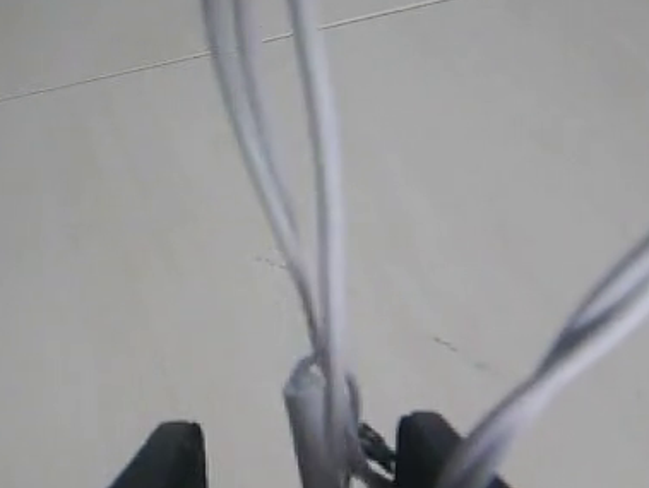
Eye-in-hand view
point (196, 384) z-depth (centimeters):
48
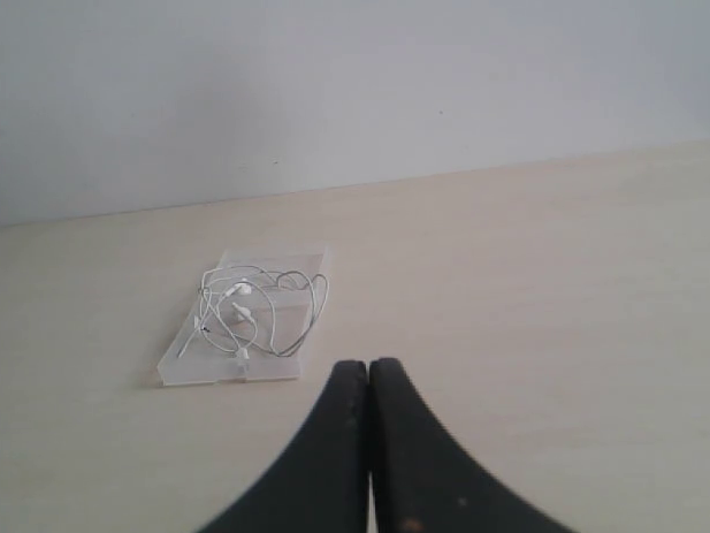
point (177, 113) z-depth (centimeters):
64
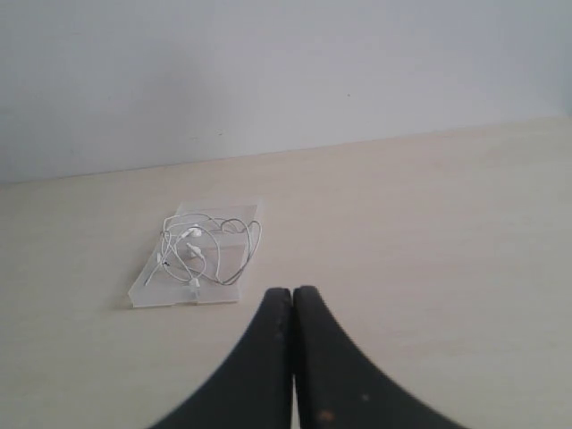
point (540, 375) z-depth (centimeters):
31
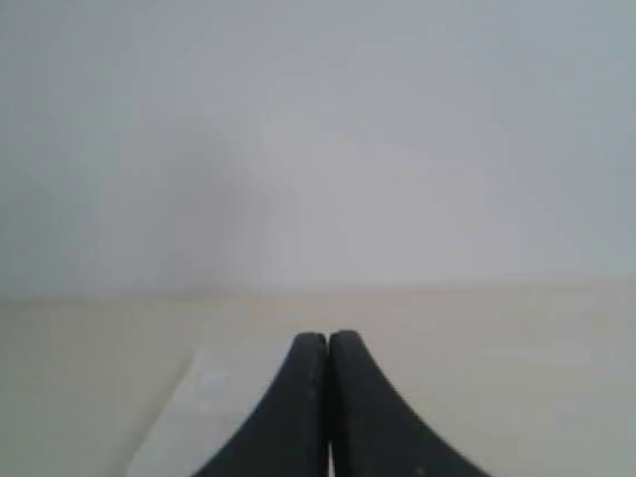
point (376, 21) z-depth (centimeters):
59
